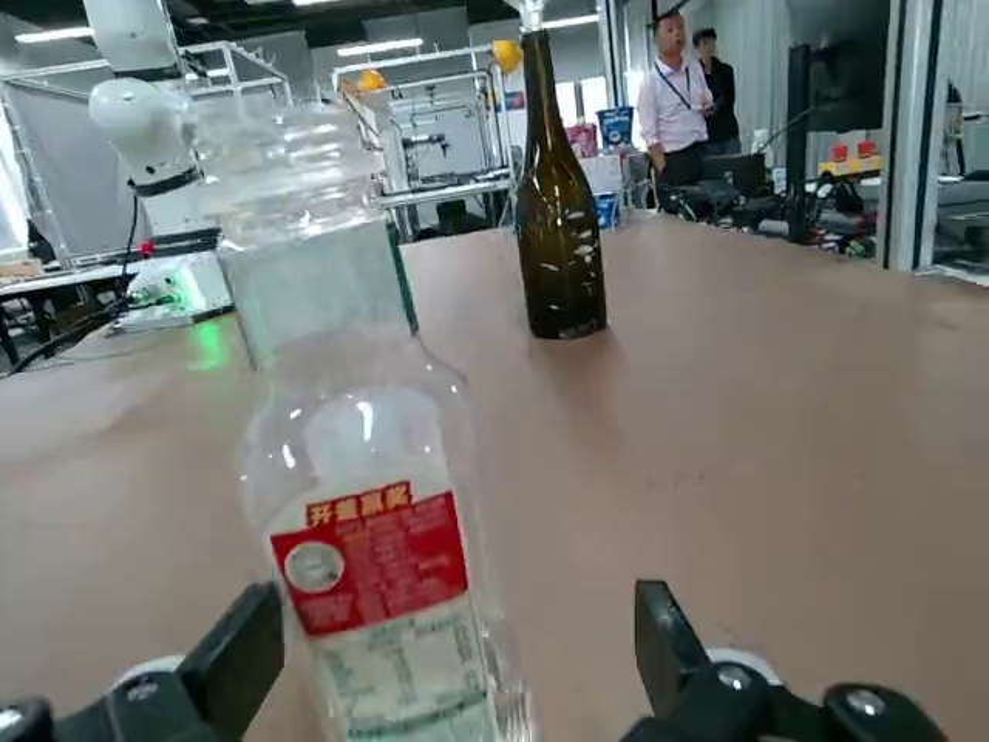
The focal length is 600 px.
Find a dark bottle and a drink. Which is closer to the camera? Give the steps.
Dark bottle: pixel (558, 215), depth ~ 59.1 cm
Drink: pixel (359, 478), depth ~ 13.2 cm
Depths: 13.2 < 59.1
Answer: drink
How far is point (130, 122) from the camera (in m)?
0.918
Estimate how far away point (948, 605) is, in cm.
22.9
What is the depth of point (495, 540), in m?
0.313
